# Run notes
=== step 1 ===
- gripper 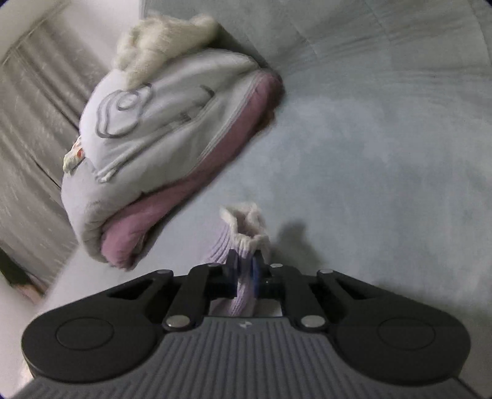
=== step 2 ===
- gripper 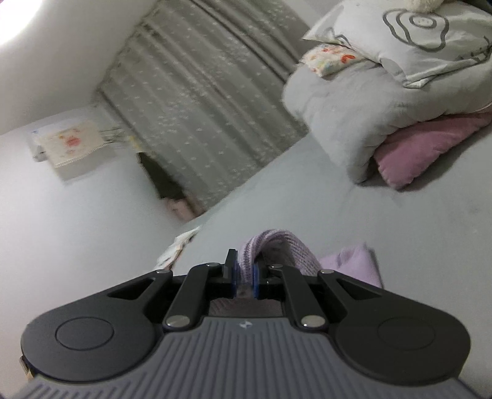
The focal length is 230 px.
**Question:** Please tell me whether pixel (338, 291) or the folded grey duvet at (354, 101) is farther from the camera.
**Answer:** The folded grey duvet at (354, 101).

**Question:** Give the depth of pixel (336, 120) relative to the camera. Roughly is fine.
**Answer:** 41 centimetres.

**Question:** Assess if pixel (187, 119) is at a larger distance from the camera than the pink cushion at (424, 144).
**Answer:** Yes.

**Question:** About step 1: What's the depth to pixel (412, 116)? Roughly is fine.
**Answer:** 18 centimetres.

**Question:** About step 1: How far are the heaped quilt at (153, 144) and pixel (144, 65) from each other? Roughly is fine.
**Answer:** 18 centimetres.

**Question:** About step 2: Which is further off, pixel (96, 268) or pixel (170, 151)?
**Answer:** Pixel (170, 151).

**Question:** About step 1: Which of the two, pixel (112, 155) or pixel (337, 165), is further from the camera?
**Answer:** Pixel (112, 155).

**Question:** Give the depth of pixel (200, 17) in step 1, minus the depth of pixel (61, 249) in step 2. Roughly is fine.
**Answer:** -105 centimetres.

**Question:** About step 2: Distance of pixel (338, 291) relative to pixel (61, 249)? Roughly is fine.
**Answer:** 218 centimetres.

